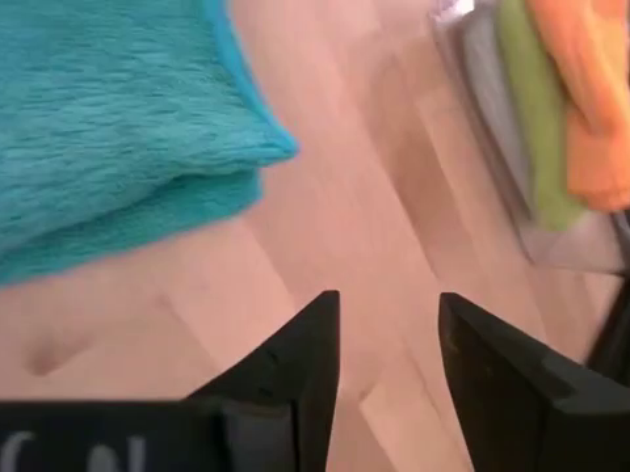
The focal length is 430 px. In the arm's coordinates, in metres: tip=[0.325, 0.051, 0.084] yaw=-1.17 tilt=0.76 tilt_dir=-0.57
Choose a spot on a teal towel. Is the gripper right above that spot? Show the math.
Teal towel: at (110, 133)
Going straight down, the gripper lands at: (234, 285)
Error right in the image ≈ -0.052 m
Error up in the image ≈ 0.057 m
Image right, in the arm's axes = (cos(yaw), sin(yaw)) = (cos(-1.17), sin(-1.17)) = (0.390, -0.921)
Image up, in the arm's axes = (-sin(yaw), cos(yaw)) = (0.921, 0.390)
Move = error right * image right + error up * image up = -0.052 * (0.390, -0.921) + 0.057 * (0.921, 0.390) = (0.032, 0.070) m
Goal = tip + move = (0.325, 0.051) + (0.032, 0.070) = (0.357, 0.121) m
Length of the move = sqrt(0.032^2 + 0.070^2) = 0.077 m
Lined up (within 0.02 m)? 0.077 >= 0.02, so no
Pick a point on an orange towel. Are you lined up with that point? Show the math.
Orange towel: at (583, 25)
Going straight down, the gripper lands at: (234, 285)
Error right in the image ≈ 0.188 m
Error up in the image ≈ 0.154 m
Image right, in the arm's axes = (cos(yaw), sin(yaw)) = (cos(-1.17), sin(-1.17)) = (0.390, -0.921)
Image up, in the arm's axes = (-sin(yaw), cos(yaw)) = (0.921, 0.390)
Move = error right * image right + error up * image up = 0.188 * (0.390, -0.921) + 0.154 * (0.921, 0.390) = (0.215, -0.113) m
Goal = tip + move = (0.325, 0.051) + (0.215, -0.113) = (0.540, -0.062) m
Length of the move = sqrt(0.215^2 + (-0.113)^2) = 0.243 m
Lined up (within 0.02 m)? 0.243 >= 0.02, so no
